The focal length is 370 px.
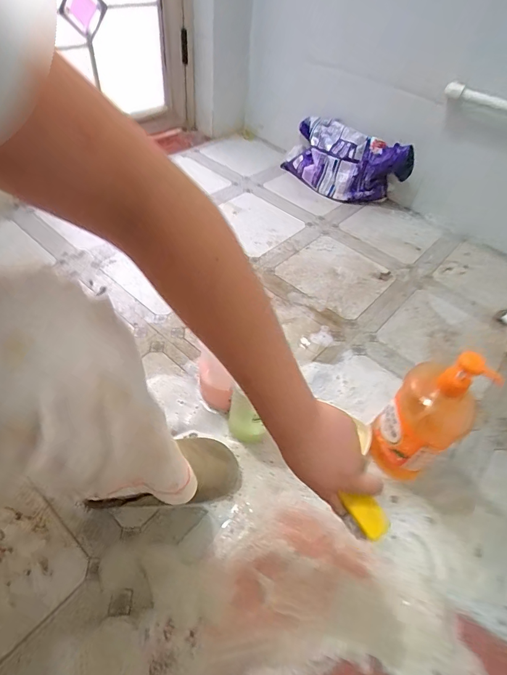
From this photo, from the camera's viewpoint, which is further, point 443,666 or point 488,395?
point 488,395

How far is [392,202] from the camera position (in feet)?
3.865

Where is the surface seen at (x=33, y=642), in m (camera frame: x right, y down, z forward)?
(-0.263, 0.365, 0.444)

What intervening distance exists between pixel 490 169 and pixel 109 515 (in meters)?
1.226

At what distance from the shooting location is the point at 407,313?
0.870m

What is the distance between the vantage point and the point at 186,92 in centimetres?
123.2

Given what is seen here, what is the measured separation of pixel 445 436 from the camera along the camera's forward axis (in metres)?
0.509

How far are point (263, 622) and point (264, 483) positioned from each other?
0.176 metres

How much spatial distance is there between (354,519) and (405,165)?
3.351 feet

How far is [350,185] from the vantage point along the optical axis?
3.779 ft

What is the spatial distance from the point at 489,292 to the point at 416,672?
79.4cm

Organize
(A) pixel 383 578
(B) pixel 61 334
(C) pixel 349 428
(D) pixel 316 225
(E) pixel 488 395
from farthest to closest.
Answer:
(D) pixel 316 225, (E) pixel 488 395, (A) pixel 383 578, (C) pixel 349 428, (B) pixel 61 334

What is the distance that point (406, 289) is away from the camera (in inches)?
35.96

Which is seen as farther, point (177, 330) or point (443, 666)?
point (177, 330)

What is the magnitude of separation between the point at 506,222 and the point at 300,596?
1.209 metres

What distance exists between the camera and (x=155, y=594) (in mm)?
484

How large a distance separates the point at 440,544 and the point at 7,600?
0.594 metres

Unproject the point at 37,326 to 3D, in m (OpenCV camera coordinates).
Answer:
(-0.118, -0.006, 0.204)

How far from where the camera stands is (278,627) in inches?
18.66

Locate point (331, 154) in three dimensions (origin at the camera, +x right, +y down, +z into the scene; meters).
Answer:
(0.233, -0.547, 1.108)

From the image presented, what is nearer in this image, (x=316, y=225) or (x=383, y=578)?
(x=383, y=578)

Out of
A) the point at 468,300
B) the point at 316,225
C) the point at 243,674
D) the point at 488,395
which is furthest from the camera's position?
the point at 316,225

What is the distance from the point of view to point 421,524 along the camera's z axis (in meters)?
0.570
